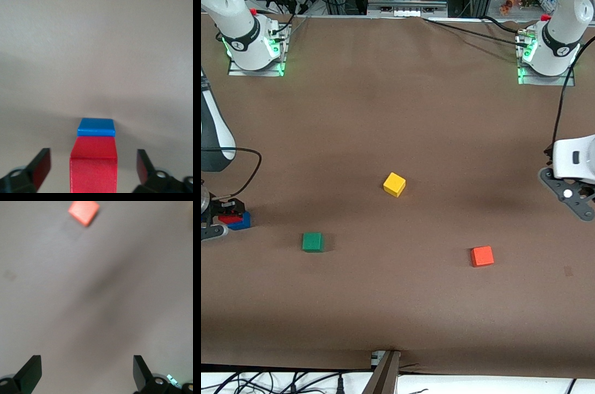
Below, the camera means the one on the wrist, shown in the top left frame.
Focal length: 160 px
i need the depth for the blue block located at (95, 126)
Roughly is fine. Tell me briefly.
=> The camera is separated from the blue block located at (95, 126) by 21 cm.
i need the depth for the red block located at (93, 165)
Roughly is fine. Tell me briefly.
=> The camera is separated from the red block located at (93, 165) by 15 cm.
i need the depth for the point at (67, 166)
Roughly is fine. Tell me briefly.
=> The camera is separated from the point at (67, 166) by 26 cm.
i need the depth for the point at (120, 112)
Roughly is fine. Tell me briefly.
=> The camera is separated from the point at (120, 112) by 24 cm.
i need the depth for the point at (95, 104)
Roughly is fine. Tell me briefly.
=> The camera is separated from the point at (95, 104) by 24 cm.
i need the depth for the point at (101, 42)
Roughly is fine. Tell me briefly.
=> The camera is separated from the point at (101, 42) by 23 cm.
